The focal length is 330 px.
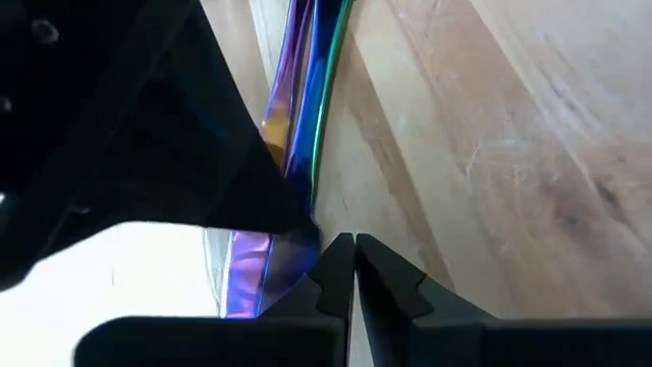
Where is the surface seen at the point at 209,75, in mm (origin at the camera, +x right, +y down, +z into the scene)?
(-26, -24, 72)

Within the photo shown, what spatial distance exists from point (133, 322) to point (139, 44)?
0.047 m

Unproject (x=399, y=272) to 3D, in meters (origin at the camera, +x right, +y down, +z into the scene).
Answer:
(0.016, 0.020, 0.075)

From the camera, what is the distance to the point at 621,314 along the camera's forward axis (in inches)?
2.69

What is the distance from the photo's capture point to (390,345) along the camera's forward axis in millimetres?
71

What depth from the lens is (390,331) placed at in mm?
71

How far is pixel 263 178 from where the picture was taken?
101mm

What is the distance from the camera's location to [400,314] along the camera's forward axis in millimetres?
63

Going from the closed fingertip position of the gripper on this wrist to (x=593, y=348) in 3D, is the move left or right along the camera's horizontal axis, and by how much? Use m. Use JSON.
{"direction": "right", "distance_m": 0.019}

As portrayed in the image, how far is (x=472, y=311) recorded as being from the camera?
0.059m

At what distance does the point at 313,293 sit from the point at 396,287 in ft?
0.058

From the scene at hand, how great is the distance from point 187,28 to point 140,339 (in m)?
0.055

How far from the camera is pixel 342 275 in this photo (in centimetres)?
7.2

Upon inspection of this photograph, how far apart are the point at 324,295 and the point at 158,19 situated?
0.057 m

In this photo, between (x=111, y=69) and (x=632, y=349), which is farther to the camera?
(x=111, y=69)

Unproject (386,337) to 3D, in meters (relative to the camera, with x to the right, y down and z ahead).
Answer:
(0.013, 0.034, 0.073)

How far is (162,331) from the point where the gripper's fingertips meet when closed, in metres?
0.080

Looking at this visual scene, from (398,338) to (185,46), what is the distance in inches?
2.84

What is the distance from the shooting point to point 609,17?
0.077 m

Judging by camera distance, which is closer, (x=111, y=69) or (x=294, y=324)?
(x=294, y=324)

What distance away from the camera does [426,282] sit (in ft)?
0.229

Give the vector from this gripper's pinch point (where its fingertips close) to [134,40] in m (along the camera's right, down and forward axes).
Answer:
(-0.043, -0.044, -0.053)
